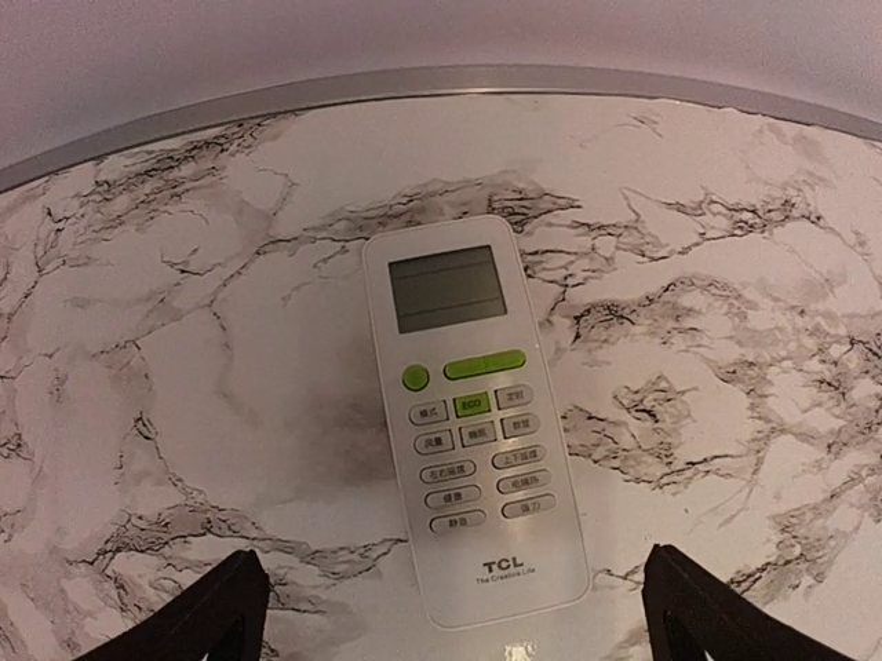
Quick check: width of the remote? about 54 mm
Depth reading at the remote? about 145 mm
